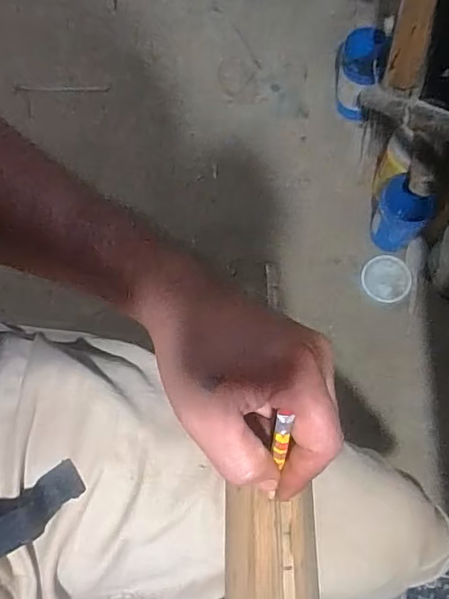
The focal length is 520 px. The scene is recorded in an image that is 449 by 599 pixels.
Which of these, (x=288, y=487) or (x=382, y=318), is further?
(x=382, y=318)

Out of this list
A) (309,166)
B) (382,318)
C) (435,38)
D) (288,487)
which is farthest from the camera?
(309,166)

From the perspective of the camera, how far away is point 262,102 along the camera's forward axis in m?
1.07

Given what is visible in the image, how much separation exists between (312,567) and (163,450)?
0.12m

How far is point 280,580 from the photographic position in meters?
0.26

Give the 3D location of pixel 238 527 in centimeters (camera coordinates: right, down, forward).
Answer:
(0.8, 12.9, 28.1)

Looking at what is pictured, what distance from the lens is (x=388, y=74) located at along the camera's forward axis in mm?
836

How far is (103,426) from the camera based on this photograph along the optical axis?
34.5 centimetres

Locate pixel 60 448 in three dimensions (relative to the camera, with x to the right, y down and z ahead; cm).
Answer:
(-10.6, 9.8, 34.0)

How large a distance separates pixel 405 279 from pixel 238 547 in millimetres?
716

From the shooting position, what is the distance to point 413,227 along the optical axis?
87.2cm

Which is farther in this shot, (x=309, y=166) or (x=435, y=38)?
(x=309, y=166)

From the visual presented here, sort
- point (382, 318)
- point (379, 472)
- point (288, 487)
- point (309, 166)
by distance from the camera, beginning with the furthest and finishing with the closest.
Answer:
point (309, 166) > point (382, 318) > point (379, 472) > point (288, 487)

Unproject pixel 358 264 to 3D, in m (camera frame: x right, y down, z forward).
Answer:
(0.244, -0.058, 0.928)

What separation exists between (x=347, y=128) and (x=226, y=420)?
35.27 inches

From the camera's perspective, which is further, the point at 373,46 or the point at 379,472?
the point at 373,46

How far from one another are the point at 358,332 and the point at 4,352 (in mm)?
643

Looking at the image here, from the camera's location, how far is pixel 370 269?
0.92 meters

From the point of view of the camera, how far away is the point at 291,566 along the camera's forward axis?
0.864 ft

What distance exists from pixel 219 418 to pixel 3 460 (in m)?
0.17

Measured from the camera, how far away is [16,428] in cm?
34.1

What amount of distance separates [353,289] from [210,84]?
530mm

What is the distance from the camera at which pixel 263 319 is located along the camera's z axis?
0.844 ft
